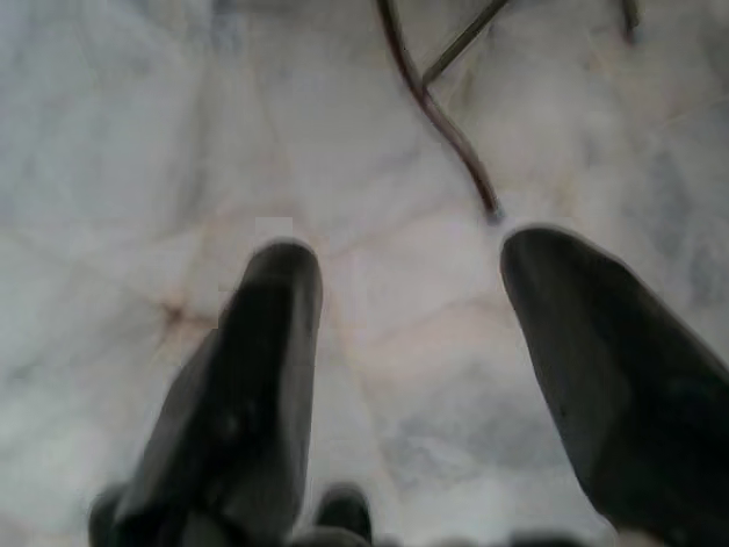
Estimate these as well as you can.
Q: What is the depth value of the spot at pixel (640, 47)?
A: 0.881 m, roughly.
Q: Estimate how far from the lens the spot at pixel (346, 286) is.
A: 0.694 m, roughly.
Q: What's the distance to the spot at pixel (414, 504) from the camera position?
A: It's about 0.605 m away.
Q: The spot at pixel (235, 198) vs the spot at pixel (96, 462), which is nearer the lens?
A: The closer one is the spot at pixel (96, 462).
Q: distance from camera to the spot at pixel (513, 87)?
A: Roughly 0.842 m from the viewpoint.
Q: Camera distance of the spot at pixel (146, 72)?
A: It's roughly 0.821 m from the lens.
